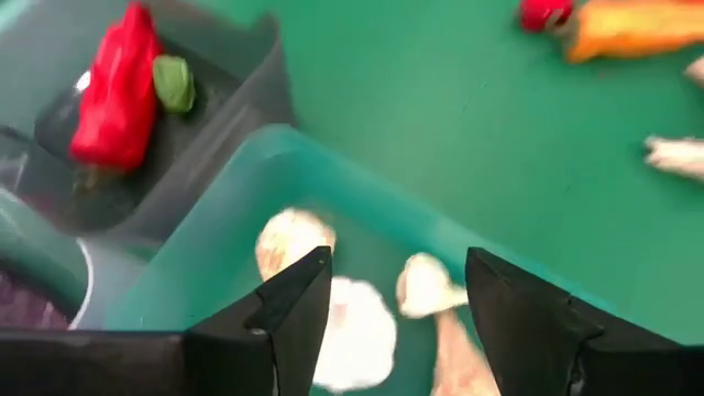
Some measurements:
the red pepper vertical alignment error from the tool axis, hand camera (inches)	up 1.7
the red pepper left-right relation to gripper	left
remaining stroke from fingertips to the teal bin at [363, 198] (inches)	4.3
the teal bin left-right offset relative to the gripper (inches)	left 0.2
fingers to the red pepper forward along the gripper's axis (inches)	5.5
